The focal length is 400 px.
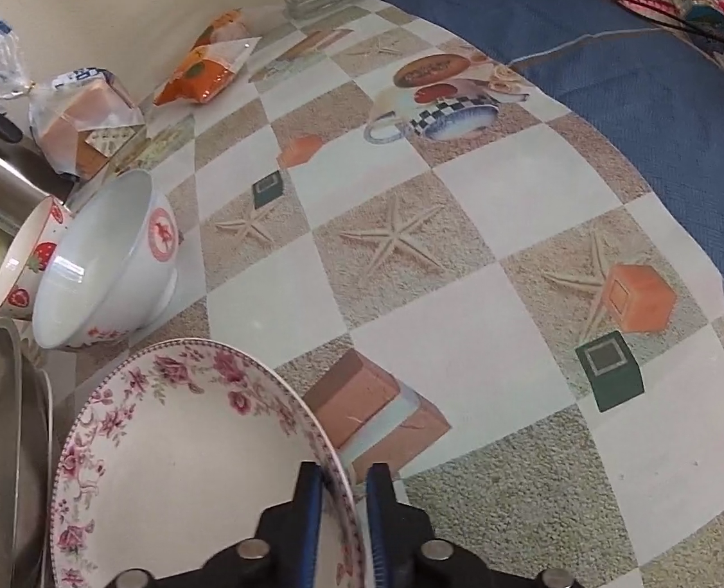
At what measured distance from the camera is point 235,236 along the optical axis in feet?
0.70

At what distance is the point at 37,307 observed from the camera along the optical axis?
18.2cm

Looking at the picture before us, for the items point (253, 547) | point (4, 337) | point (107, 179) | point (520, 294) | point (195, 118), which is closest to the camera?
point (253, 547)

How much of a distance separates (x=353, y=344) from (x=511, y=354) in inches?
2.38

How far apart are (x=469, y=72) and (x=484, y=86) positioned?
2.1cm

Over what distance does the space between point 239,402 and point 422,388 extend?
7.2cm

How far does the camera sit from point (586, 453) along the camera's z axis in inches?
4.13

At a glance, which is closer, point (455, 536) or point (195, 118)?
point (455, 536)

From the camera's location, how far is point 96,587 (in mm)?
124

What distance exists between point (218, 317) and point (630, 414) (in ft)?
0.60

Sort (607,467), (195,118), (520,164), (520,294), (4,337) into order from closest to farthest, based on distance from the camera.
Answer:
1. (607,467)
2. (520,294)
3. (520,164)
4. (4,337)
5. (195,118)

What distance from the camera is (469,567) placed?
0.06 m

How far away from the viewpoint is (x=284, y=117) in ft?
0.85

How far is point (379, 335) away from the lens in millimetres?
151

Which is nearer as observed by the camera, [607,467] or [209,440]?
[607,467]

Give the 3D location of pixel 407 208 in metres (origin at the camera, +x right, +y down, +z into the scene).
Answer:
(0.021, -0.039, 0.176)

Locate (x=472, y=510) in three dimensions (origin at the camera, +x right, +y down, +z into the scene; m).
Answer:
(0.037, 0.068, 0.109)

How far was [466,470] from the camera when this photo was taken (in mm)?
116

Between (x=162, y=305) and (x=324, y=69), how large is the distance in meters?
0.22

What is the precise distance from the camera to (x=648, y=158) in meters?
0.15

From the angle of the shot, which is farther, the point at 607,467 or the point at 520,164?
the point at 520,164

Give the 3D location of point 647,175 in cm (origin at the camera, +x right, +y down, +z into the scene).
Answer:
(13.1, -6.2, 14.2)

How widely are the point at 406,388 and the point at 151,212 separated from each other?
5.47 inches
